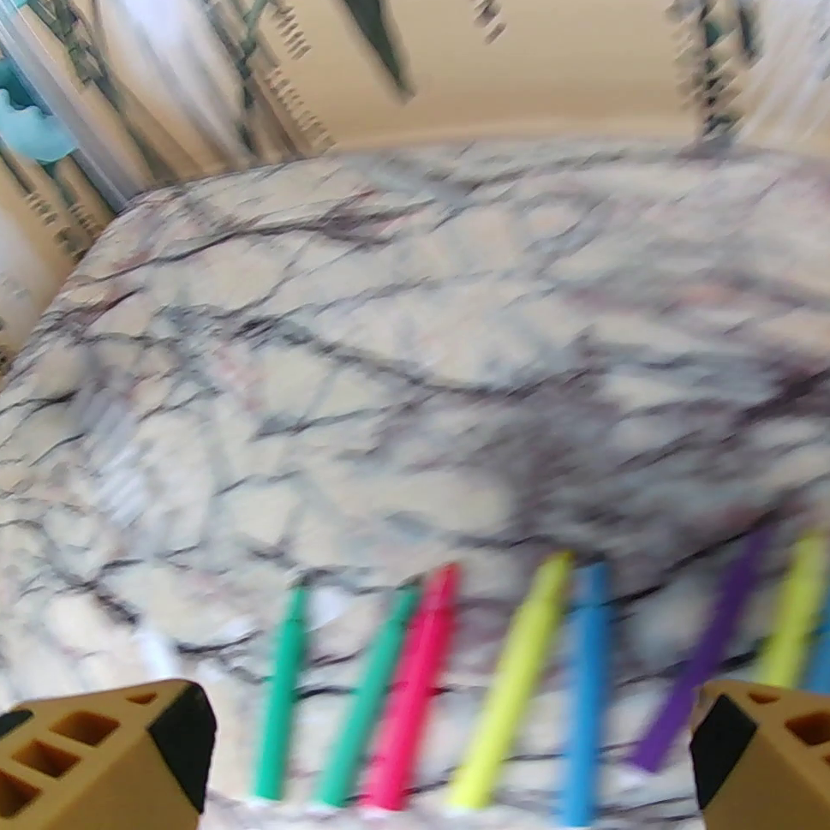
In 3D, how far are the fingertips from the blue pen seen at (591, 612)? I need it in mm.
Around 139mm, I'd say.
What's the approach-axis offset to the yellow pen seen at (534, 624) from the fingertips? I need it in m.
Around 0.094m forward.
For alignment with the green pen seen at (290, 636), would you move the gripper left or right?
It's left for the green pen seen at (290, 636).
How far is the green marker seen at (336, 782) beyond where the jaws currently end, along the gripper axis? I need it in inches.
2.0in along the approach axis.
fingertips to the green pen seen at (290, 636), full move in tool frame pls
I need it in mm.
It's 84mm left, 141mm down and 119mm forward in the gripper's frame.
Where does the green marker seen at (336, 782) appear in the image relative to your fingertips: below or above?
The green marker seen at (336, 782) appears below the fingertips in the image.
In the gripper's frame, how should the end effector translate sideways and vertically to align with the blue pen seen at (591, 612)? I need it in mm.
Aligning the claw with the blue pen seen at (591, 612) in the gripper frame takes 52mm right and 89mm down.
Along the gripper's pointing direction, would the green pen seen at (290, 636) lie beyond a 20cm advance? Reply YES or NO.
NO
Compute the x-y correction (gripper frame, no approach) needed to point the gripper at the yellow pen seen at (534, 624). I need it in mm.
Move the gripper 30mm right and 97mm down.
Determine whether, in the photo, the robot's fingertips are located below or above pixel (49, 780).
The robot's fingertips appear above pixel (49, 780) in the photo.
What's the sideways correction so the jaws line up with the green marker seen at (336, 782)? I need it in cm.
For the green marker seen at (336, 782): 5.5cm left.
